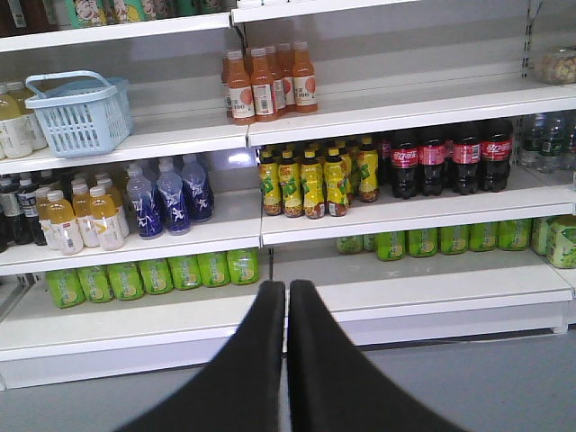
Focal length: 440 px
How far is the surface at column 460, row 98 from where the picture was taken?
1.27 m

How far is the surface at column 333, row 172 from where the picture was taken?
1.28 m

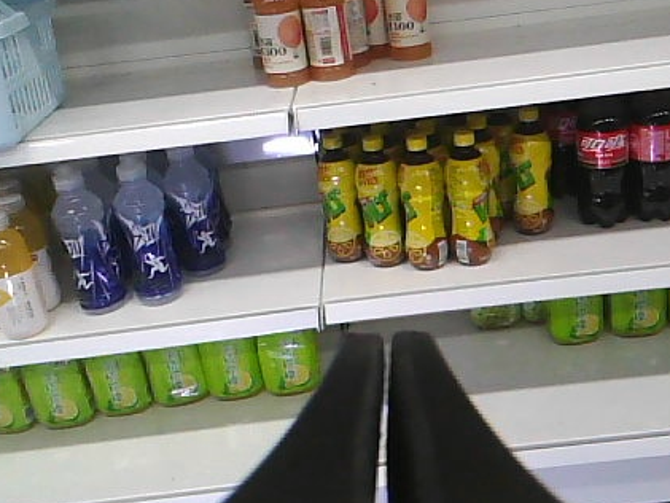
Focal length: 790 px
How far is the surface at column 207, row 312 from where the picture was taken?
1.19 m

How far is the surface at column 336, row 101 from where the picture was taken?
1.03 m

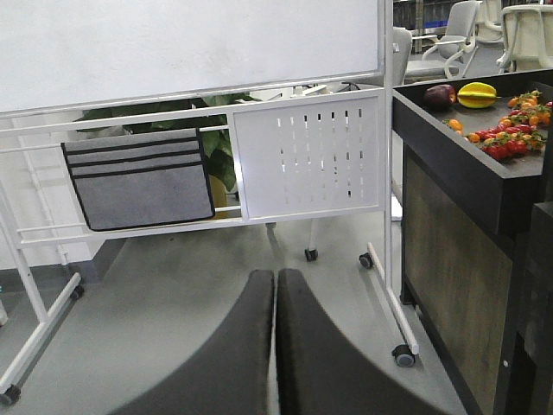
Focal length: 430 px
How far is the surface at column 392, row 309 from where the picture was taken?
1.39 m

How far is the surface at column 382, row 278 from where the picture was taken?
1.53 m

